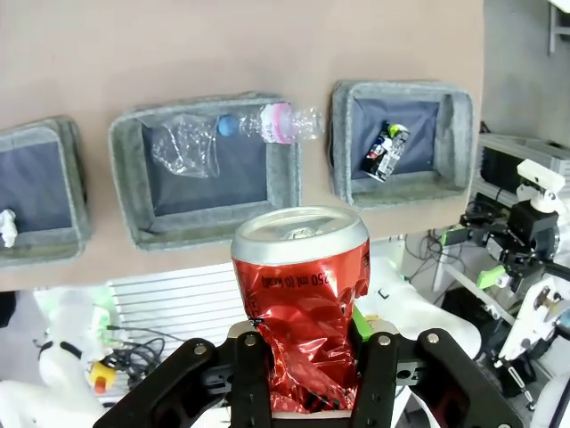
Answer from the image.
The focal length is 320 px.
Carrying the bottle near [280, 124] to the dark crushed drink can near [385, 153] means a horizontal move to the right in the frame.
Relative to the bottle near [280, 124], the crushed red can near [301, 259] in camera depth is closer.
Considering only the image's vertical axis, the way the dark crushed drink can near [385, 153] lies from the crushed red can near [301, 259] is up.
In this shot, the vertical image direction of the bottle near [280, 124] with respect to the crushed red can near [301, 259] is up.
